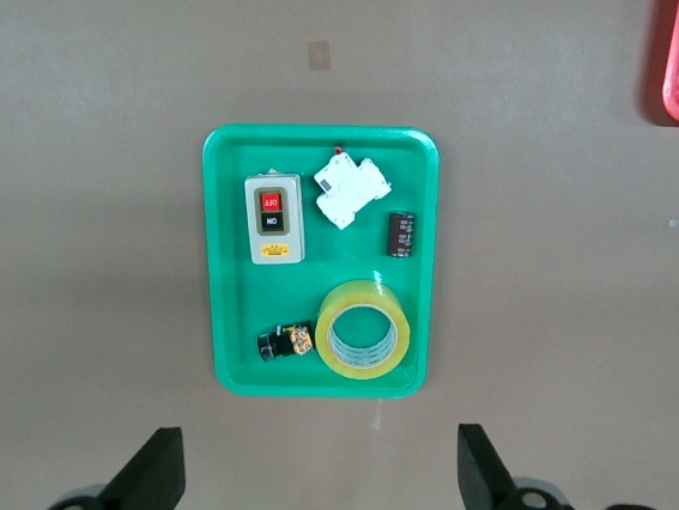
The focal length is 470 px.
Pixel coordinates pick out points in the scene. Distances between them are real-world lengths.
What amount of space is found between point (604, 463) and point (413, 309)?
0.367 meters

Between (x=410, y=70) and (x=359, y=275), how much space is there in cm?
24.5

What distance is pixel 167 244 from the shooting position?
573 mm

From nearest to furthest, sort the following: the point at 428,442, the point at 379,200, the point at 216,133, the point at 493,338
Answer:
the point at 216,133 → the point at 379,200 → the point at 493,338 → the point at 428,442

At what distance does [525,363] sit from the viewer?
598 mm

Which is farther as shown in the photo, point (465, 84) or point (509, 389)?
point (509, 389)

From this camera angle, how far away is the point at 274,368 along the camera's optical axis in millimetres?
602

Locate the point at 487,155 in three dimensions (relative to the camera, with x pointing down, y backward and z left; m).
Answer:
(-0.116, -0.535, -0.173)

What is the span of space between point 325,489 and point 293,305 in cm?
28.1

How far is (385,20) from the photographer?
504 mm

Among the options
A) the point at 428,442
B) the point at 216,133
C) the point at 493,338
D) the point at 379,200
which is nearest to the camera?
the point at 216,133

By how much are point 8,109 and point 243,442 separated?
50.2 centimetres

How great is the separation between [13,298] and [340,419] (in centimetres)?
45.0

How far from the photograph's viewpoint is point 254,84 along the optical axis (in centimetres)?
52.4

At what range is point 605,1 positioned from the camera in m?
0.492

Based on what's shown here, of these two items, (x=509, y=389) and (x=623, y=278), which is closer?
(x=623, y=278)

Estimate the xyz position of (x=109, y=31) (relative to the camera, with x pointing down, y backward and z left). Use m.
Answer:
(-0.246, -0.516, 0.253)

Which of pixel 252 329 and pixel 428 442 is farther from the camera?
pixel 428 442

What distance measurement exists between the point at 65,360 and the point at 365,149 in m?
0.479

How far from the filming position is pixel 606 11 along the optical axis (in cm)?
49.4

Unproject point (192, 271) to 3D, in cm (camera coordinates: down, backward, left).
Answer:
(2.0, -58.0, 18.2)

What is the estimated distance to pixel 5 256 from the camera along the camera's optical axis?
584 millimetres

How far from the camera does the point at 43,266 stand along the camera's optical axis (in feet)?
1.920
